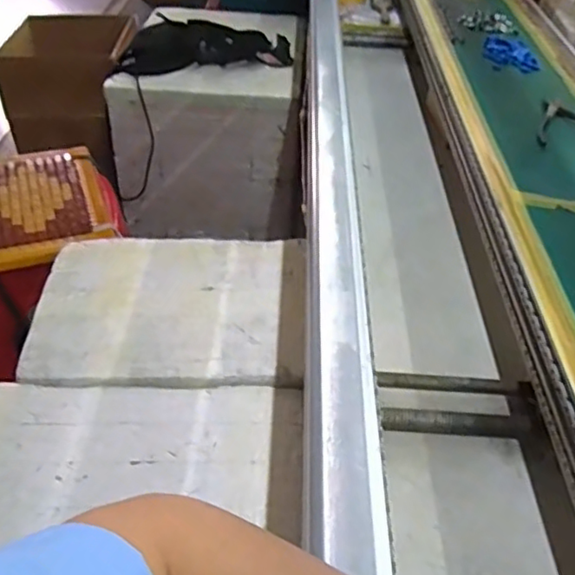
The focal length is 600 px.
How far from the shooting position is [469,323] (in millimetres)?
681

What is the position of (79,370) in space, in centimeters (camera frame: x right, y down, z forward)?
(-26.4, 10.6, 75.8)

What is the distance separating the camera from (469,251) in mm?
768

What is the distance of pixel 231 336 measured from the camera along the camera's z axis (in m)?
0.801

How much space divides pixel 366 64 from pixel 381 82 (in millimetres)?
141

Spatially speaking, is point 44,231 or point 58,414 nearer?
point 58,414

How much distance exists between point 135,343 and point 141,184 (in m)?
0.872

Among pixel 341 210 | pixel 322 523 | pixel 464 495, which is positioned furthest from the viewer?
pixel 341 210

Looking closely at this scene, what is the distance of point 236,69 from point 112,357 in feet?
3.362

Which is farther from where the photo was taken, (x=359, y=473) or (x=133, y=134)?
(x=133, y=134)

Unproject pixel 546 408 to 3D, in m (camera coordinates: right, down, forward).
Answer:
(0.212, 0.099, 0.494)

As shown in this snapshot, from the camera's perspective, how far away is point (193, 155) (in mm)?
1564

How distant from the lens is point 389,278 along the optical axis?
71.8cm

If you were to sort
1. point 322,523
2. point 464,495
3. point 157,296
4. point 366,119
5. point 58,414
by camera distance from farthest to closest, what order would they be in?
point 366,119, point 157,296, point 58,414, point 464,495, point 322,523

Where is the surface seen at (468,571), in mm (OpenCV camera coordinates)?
(140, 219, 460)

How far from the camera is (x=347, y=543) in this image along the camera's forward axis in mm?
351

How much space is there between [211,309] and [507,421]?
440 millimetres

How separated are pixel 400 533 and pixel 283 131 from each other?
1.166 metres

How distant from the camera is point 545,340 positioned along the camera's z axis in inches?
20.23

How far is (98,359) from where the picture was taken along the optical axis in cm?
77.3

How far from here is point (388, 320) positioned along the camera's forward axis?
663mm

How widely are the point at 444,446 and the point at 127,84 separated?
49.72 inches

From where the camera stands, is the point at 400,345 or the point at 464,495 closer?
the point at 464,495
